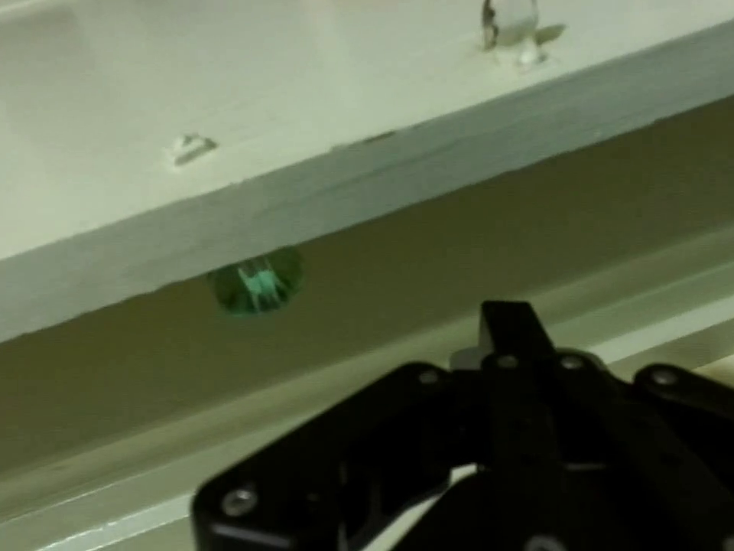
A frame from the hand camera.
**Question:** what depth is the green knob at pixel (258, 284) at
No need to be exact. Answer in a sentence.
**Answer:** Along the camera's viewing axis, the green knob at pixel (258, 284) is 16 centimetres out.

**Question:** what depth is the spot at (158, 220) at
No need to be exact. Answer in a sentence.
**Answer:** Along the camera's viewing axis, the spot at (158, 220) is 13 centimetres out.

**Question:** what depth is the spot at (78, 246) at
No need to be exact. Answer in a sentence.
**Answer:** Along the camera's viewing axis, the spot at (78, 246) is 13 centimetres out.

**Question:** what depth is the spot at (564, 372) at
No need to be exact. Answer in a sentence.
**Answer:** Along the camera's viewing axis, the spot at (564, 372) is 12 centimetres out.

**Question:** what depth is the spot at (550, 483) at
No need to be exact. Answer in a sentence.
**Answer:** Along the camera's viewing axis, the spot at (550, 483) is 8 centimetres out.

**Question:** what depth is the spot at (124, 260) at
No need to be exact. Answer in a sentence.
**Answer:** Along the camera's viewing axis, the spot at (124, 260) is 13 centimetres out.

